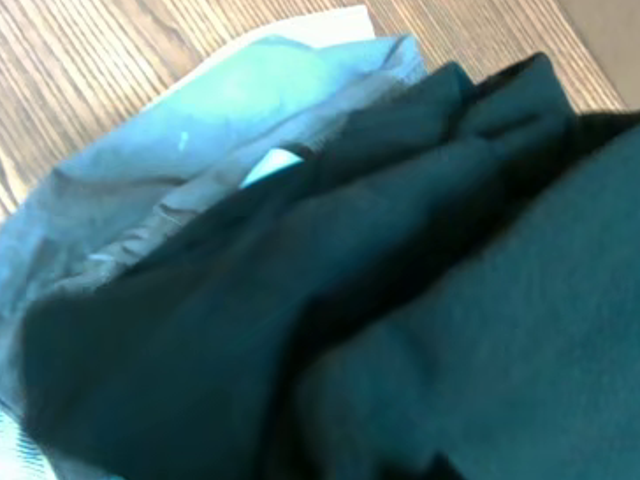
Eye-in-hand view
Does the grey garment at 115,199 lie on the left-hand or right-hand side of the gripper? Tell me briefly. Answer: Easy: left.
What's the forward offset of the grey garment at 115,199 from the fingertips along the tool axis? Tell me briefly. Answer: 6.5 inches more.
